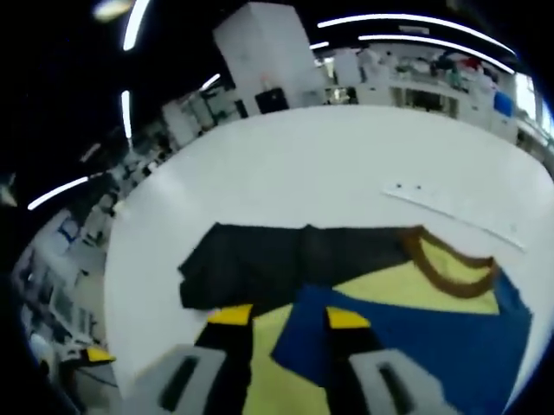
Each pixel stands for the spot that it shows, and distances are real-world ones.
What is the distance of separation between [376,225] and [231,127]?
4.087ft

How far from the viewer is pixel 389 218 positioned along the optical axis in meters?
0.211

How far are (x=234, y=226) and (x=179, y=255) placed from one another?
0.398 feet

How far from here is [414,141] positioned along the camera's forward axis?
1.073 feet

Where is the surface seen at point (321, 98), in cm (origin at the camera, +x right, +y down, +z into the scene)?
(56.2, -186.3, 219.3)

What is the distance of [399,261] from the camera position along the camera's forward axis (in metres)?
0.162

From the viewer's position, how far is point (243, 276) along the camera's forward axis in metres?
0.215

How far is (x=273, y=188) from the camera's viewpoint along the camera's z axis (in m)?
0.341

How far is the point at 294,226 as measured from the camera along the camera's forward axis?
0.838 ft

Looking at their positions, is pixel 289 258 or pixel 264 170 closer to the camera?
pixel 289 258

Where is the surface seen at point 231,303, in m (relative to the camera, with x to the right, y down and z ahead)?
(-0.062, 0.096, 0.193)

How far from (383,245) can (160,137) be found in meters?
6.257

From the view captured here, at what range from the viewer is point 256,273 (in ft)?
0.698

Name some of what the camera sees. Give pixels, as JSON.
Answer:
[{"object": "brown-trimmed collar", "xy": [450, 264]}, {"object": "clear ruler-like strip", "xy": [454, 212]}]

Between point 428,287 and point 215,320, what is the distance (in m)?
0.188

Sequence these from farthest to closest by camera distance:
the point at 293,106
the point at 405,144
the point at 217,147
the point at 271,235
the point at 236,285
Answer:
the point at 293,106, the point at 217,147, the point at 405,144, the point at 271,235, the point at 236,285

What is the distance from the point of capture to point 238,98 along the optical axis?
245.2 cm

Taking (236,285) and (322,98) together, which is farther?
(322,98)
